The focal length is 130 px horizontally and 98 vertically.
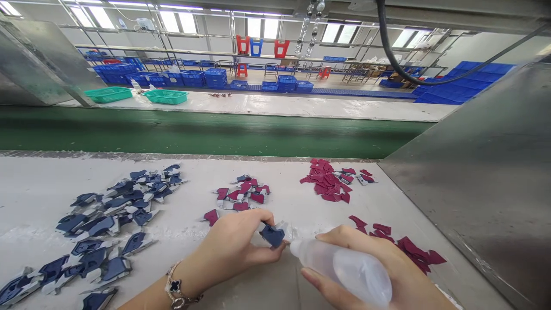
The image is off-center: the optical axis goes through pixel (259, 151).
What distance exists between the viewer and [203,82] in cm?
334.7

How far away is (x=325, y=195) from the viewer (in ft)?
1.171

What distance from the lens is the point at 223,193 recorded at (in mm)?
333

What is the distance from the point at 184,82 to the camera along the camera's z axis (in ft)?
10.990

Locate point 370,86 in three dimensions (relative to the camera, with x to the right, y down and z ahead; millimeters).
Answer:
(4373, -3392, 5326)

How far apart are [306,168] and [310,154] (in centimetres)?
10.3

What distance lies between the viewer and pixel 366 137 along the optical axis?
2.088ft

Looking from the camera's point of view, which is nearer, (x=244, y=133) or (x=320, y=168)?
(x=320, y=168)

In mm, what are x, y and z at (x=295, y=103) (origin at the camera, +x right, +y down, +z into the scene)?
(247, -453, 951)

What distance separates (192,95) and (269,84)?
3255 mm

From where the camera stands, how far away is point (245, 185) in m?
0.336

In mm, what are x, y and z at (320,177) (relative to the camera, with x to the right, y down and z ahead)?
(176, 102, 395)

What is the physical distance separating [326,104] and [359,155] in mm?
636

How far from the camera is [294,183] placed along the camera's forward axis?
1.250ft

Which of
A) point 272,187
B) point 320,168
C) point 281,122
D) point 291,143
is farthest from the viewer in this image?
point 281,122

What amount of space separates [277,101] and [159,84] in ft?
13.090

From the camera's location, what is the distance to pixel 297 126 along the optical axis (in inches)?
26.33

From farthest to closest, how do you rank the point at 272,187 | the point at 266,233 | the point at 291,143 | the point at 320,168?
the point at 291,143 → the point at 320,168 → the point at 272,187 → the point at 266,233

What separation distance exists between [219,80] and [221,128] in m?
3.257

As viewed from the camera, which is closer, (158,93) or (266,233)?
(266,233)

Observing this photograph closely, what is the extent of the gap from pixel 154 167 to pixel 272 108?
28.20 inches

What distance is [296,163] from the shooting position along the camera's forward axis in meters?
0.445
